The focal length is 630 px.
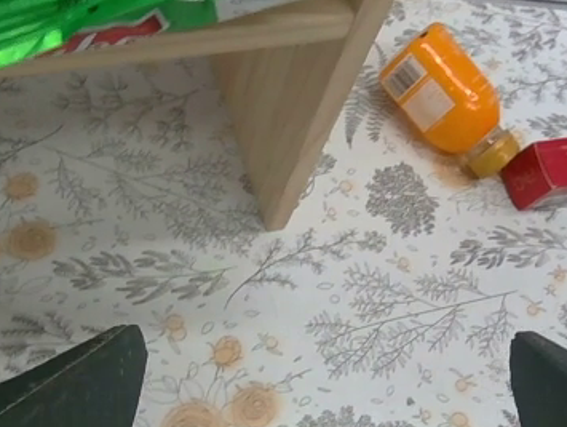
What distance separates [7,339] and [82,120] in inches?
6.32

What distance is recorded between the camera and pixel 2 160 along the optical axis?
0.431m

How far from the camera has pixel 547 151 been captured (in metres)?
0.466

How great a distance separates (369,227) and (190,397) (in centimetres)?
17.7

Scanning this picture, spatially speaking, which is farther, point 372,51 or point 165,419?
point 372,51

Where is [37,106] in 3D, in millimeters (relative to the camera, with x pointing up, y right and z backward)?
(73, -169, -453)

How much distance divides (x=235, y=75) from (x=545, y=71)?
305 millimetres

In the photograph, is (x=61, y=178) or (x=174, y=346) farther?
(x=61, y=178)

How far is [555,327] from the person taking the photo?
1.496ft

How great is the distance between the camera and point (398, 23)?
55.9 centimetres

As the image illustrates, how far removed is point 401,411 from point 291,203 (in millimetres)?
156

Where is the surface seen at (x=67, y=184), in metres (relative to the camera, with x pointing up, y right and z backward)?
(0.018, -0.143, -0.432)

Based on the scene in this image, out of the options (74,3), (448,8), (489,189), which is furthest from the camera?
(448,8)

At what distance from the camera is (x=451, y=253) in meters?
0.466

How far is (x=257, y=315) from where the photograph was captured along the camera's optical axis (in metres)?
0.416

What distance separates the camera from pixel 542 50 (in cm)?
58.4

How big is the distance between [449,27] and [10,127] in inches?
14.72

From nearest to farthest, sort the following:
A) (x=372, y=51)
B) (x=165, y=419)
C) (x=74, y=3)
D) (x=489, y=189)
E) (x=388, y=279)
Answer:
(x=74, y=3) < (x=165, y=419) < (x=388, y=279) < (x=489, y=189) < (x=372, y=51)

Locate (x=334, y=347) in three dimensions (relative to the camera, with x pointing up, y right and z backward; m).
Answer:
(-0.091, 0.035, -0.416)

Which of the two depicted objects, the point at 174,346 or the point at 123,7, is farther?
the point at 174,346

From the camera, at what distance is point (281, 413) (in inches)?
15.37

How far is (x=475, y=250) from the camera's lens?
47.2 centimetres

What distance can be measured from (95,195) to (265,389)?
172mm
